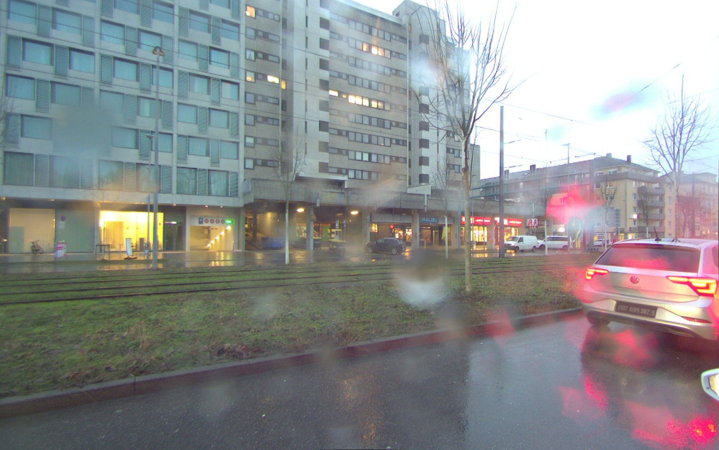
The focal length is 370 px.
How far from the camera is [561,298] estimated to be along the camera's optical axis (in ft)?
23.6

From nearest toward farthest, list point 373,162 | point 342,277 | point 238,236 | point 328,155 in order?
point 342,277
point 238,236
point 328,155
point 373,162

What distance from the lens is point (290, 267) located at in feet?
44.6

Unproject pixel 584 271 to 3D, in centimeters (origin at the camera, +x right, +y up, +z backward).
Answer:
(341, -65, -566)

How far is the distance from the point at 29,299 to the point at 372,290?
6.64 m

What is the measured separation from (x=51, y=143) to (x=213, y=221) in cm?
1376

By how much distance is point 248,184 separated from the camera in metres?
33.7

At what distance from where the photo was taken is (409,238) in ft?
159

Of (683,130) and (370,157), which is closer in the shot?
(683,130)

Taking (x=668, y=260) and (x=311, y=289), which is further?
(x=311, y=289)

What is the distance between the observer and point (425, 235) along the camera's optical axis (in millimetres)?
55737

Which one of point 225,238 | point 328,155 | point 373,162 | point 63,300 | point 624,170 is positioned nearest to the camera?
point 63,300

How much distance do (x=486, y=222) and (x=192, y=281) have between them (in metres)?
51.5

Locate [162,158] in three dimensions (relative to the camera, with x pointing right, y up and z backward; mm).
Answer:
(-17711, 5945, -32717)

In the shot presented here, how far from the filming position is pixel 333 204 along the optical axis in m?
47.7

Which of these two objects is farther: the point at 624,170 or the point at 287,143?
the point at 624,170

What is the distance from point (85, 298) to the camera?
7.02 metres

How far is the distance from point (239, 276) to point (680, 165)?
15.0m

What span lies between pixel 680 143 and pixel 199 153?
34075 mm

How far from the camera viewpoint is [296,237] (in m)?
44.4

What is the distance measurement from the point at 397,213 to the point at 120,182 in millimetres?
29184

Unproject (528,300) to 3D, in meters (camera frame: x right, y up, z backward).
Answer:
(3.35, -1.40, -7.43)

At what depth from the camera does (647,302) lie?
494cm
